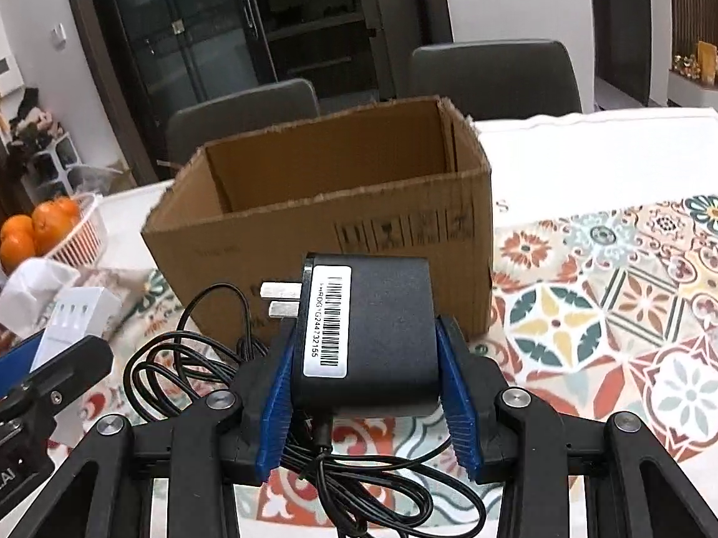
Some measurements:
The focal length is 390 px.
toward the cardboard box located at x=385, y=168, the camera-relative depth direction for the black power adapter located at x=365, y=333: farther
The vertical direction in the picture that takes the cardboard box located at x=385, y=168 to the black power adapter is down.
